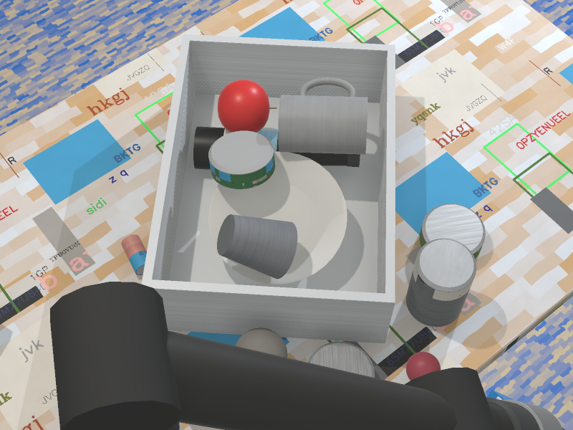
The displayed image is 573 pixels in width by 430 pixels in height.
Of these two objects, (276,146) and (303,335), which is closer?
(303,335)

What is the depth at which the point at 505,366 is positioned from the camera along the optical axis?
6.927ft

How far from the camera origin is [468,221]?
3.997 feet

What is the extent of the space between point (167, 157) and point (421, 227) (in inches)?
13.90

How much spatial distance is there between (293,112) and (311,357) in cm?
31.3

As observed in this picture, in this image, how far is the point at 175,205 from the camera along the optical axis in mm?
1223

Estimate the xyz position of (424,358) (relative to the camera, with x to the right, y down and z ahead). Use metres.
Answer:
(0.169, 0.176, 1.108)

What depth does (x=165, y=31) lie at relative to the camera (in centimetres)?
264.9

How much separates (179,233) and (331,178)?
224 millimetres

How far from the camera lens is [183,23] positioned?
104.94 inches

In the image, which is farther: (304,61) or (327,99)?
(304,61)

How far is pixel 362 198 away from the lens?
1.275 m

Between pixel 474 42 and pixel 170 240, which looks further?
pixel 474 42

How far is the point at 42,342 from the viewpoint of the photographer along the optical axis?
116.2 centimetres

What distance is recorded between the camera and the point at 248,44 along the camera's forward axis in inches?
50.03

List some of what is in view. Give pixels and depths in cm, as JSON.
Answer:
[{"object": "can", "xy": [454, 226], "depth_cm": 121.4}, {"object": "mug", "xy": [323, 121], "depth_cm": 116.7}]

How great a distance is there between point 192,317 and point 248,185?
0.182 metres

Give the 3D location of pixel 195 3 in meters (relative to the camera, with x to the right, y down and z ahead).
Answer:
(-0.271, -0.633, 2.708)
